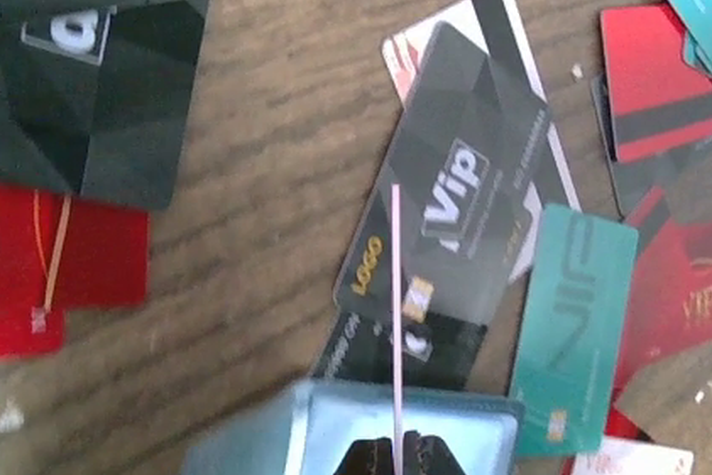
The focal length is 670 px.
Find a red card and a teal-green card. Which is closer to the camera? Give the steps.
Red card: pixel (685, 110), depth ≈ 26.3 cm
Teal-green card: pixel (580, 279), depth ≈ 23.4 cm
Compare the depths: 23.4 < 26.3
Closer to the camera: teal-green card
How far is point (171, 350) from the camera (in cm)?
15.1
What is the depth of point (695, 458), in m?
0.298
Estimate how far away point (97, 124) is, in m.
0.135
